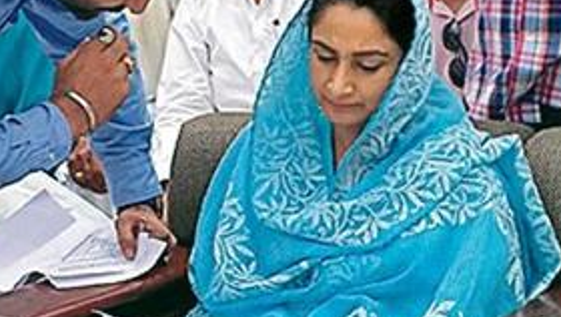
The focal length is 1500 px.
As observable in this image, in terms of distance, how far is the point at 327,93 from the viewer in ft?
7.67

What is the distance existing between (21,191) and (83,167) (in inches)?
11.7

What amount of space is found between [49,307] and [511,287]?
2.40 feet

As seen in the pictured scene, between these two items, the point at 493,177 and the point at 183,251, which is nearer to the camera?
the point at 493,177

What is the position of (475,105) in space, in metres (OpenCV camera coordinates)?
(0.35, -0.10, 2.71)

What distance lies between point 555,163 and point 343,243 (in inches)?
14.6

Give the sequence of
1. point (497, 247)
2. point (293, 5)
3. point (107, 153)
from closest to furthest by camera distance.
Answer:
1. point (497, 247)
2. point (107, 153)
3. point (293, 5)

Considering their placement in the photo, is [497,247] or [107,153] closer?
[497,247]

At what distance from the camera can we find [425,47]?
234cm

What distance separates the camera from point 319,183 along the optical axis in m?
2.44

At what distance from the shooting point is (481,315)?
2.22m

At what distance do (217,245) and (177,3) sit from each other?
2027 mm

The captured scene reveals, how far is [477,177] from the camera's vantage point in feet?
7.56

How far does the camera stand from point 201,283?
2.51 metres

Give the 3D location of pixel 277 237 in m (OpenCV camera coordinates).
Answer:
(0.00, 0.13, 2.42)

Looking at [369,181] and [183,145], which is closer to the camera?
[369,181]

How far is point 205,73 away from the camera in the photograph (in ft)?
12.8

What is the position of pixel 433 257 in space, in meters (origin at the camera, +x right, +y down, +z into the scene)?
(0.23, 0.15, 2.26)

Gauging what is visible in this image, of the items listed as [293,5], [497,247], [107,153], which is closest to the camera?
[497,247]

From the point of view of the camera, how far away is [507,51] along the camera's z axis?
8.50ft

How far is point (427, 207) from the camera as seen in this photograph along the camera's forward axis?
7.52ft

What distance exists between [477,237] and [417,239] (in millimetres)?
94

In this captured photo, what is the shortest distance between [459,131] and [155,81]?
2392 mm
